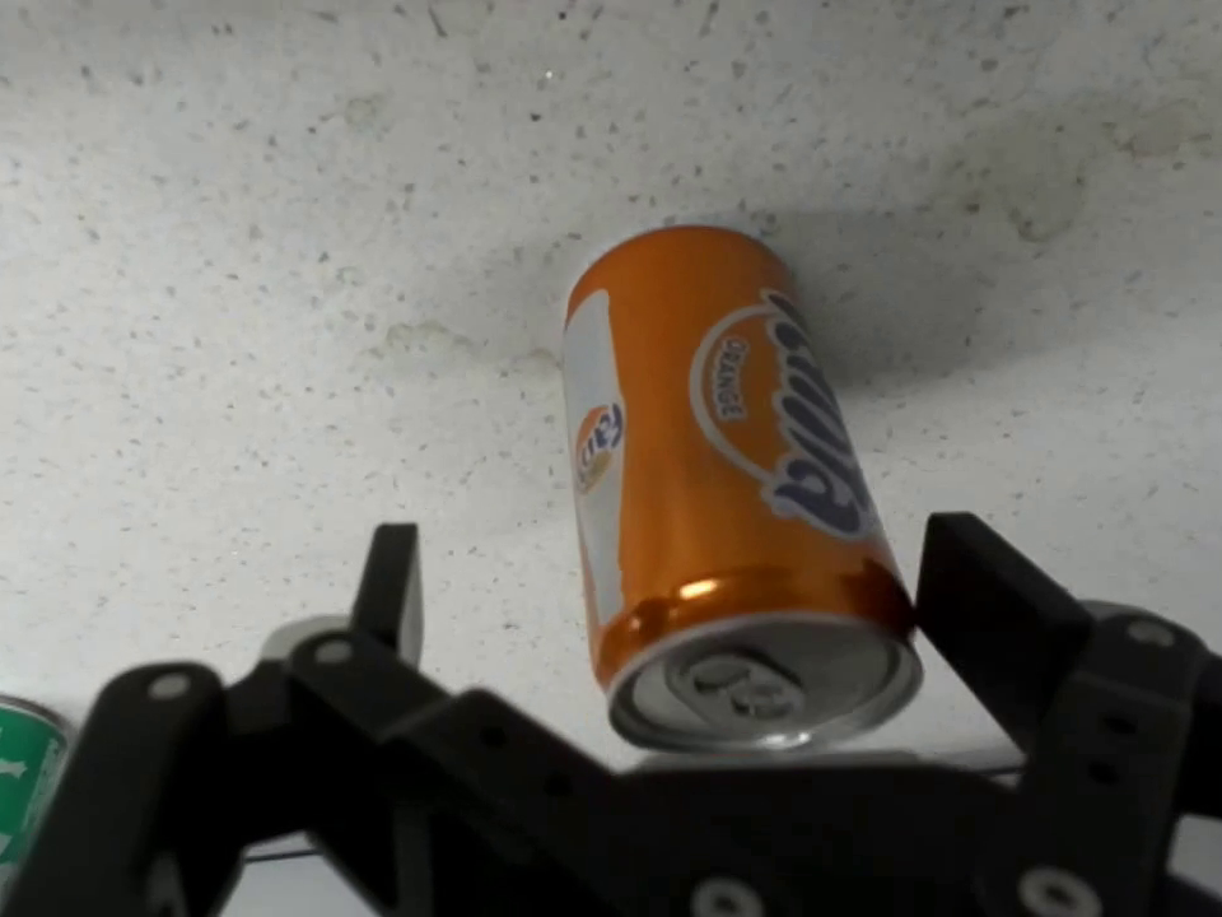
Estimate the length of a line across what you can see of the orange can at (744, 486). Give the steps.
Real size ≈ 5.1 cm
Endpoints: (577, 510), (860, 470)
Size in pixels = √((860 - 577)² + (510 - 470)²) = 286 px
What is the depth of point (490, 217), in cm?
20.3
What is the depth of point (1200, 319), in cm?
22.5
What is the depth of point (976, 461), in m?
0.264
